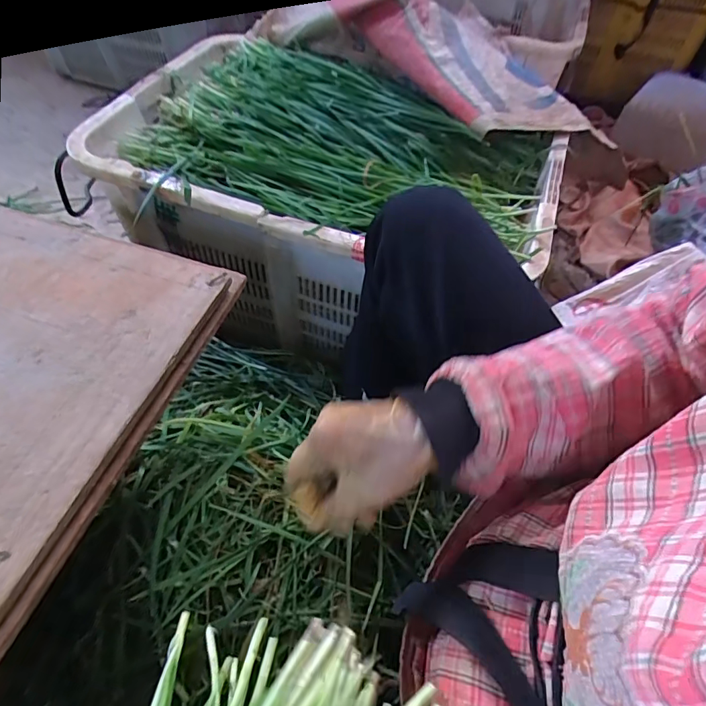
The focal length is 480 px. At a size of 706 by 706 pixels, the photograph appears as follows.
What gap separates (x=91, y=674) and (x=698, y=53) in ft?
5.819

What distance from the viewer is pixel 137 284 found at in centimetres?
47.1

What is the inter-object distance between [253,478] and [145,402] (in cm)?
18.9

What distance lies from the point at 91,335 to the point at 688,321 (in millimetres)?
468

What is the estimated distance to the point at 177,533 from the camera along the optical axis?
1.740 feet

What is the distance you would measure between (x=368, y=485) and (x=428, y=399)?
0.068m

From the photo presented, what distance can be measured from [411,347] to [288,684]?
0.346 metres

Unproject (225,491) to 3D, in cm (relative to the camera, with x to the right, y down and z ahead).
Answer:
(-14.3, 15.6, 53.7)

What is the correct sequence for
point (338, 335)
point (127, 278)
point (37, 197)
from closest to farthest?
point (127, 278)
point (338, 335)
point (37, 197)

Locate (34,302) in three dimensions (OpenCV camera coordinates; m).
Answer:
(-0.299, -0.048, 0.449)

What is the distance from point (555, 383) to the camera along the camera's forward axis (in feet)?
1.029

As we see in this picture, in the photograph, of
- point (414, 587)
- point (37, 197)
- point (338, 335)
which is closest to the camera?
point (414, 587)

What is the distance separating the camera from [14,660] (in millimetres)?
594

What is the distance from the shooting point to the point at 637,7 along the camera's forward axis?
4.101 ft

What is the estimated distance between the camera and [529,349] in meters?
0.344

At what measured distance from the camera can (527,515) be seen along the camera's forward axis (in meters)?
0.333

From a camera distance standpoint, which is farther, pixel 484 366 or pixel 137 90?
pixel 137 90

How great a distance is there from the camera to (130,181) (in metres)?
0.625

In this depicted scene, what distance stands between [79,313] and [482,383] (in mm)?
371

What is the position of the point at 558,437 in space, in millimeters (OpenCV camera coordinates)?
(137, 57, 320)

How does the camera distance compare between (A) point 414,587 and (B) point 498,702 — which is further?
(A) point 414,587

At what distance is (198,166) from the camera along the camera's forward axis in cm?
64.7

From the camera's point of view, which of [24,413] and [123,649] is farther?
[123,649]
